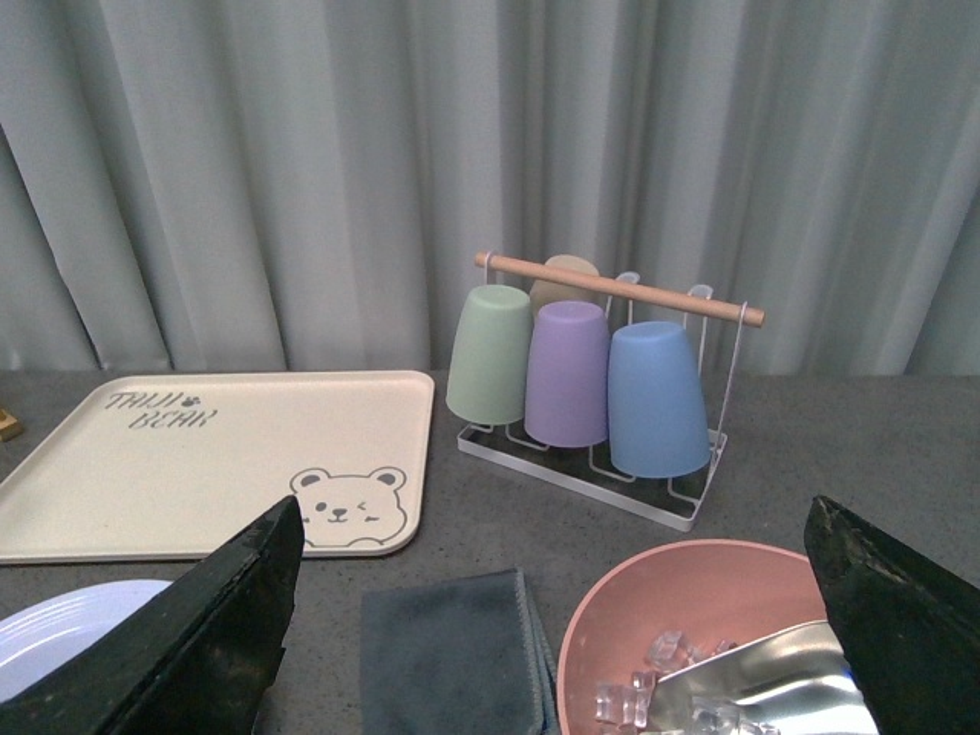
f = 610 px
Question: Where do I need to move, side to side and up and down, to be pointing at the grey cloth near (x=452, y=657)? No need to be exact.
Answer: Left by 3cm, then down by 29cm.

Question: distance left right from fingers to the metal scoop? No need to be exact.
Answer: Right by 12cm.

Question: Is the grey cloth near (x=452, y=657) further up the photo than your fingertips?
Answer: No.

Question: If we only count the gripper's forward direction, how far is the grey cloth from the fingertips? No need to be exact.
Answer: About 17cm.

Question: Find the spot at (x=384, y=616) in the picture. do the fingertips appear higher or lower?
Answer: Higher.

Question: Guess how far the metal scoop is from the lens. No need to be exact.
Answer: About 33cm.

